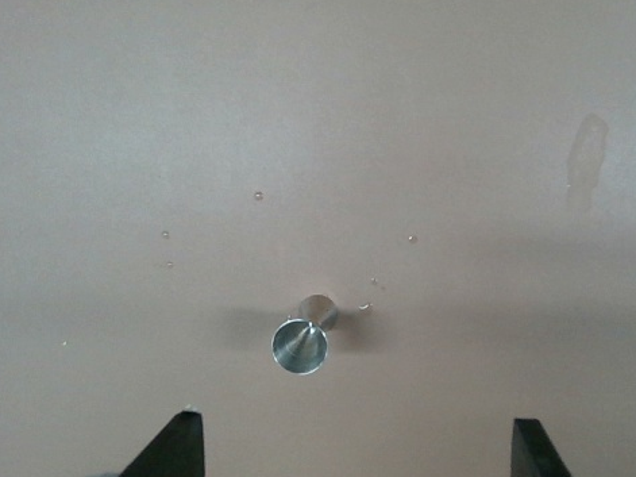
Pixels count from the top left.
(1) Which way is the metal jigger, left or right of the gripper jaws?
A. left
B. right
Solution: A. left
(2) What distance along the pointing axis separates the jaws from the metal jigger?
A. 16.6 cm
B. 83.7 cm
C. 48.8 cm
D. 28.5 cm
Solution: D. 28.5 cm
